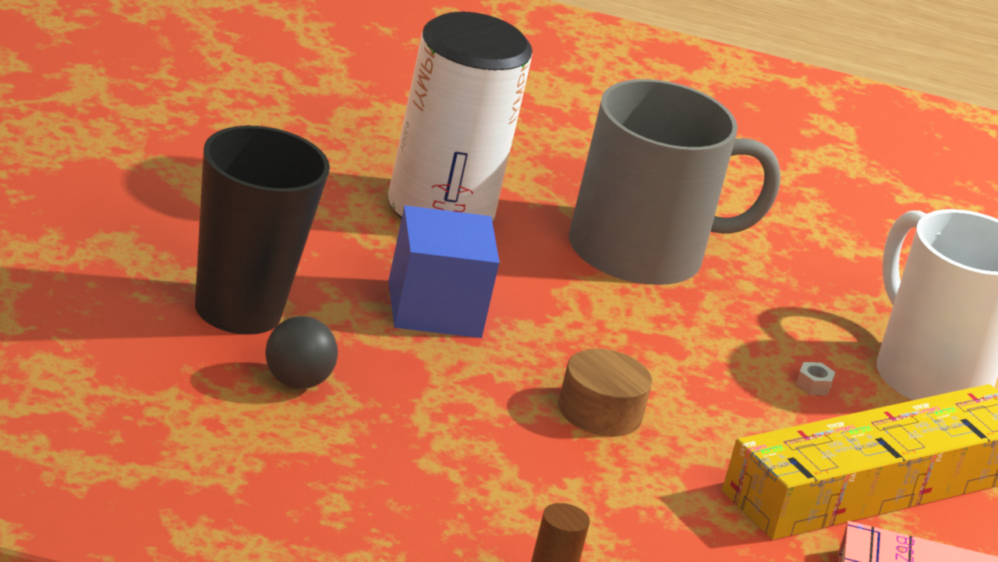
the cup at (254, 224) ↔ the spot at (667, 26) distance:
2.14 m
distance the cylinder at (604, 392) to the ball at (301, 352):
0.17 m
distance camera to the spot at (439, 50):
2.05 m
